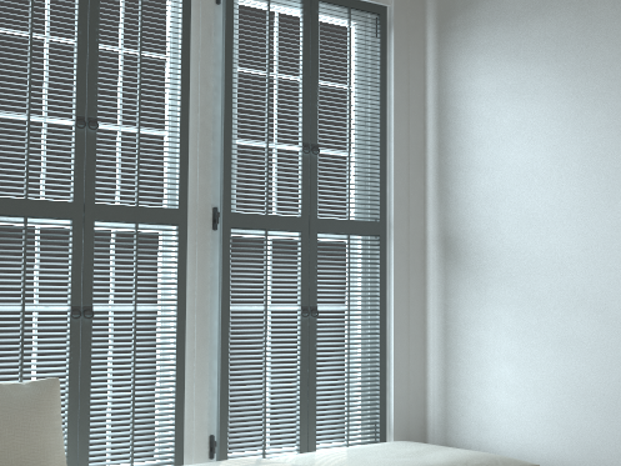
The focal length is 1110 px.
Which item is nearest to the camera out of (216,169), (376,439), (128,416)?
(128,416)

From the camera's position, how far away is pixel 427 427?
493 centimetres

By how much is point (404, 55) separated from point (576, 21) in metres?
0.88

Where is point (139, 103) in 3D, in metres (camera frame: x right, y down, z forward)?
(-0.63, -0.48, 4.10)

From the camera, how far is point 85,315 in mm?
3926

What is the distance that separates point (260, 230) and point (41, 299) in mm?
959

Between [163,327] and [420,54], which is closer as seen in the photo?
[163,327]

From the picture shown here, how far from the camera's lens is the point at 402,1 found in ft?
16.4

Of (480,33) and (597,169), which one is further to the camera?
(480,33)

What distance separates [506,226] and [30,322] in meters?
1.98

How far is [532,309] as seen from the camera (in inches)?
177

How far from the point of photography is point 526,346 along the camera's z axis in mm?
4501

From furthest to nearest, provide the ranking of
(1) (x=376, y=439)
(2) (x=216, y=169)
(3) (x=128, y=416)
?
(1) (x=376, y=439)
(2) (x=216, y=169)
(3) (x=128, y=416)

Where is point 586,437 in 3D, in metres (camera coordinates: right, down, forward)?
(1.06, 0.78, 4.25)

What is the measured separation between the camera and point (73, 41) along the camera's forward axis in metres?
3.94

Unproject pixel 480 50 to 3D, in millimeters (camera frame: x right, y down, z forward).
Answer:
(735, -790, 4766)

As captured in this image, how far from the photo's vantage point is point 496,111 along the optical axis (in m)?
4.68

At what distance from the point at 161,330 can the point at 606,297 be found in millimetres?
1695

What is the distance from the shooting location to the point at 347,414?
4.66 meters

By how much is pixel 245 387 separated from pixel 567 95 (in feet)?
5.64

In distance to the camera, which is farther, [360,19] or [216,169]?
[360,19]

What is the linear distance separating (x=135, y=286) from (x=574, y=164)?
1.77 metres

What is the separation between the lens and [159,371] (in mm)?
4099
